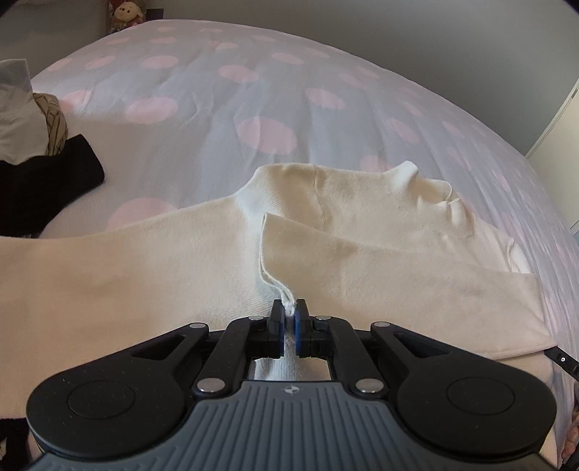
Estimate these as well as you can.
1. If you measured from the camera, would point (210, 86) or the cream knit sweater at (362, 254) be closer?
The cream knit sweater at (362, 254).
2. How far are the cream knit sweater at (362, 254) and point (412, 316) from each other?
0.072 m.
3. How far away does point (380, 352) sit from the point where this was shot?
0.085 m.
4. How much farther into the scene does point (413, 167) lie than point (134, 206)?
0.089 m.
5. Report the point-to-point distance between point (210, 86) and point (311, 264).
0.318 m.
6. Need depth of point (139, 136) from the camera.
0.246 m.
